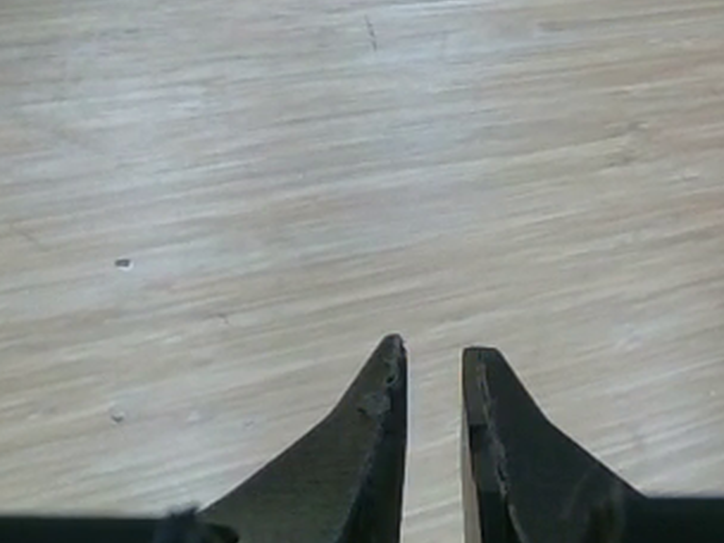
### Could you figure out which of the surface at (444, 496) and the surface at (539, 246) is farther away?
surface at (444, 496)

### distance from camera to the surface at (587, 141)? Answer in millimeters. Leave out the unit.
312

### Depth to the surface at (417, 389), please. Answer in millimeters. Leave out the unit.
344

